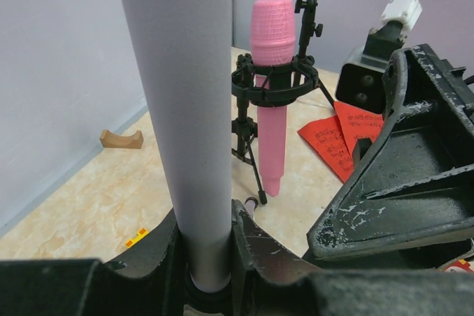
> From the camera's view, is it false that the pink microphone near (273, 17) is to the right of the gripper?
No
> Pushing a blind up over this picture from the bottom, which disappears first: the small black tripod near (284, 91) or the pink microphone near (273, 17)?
The small black tripod
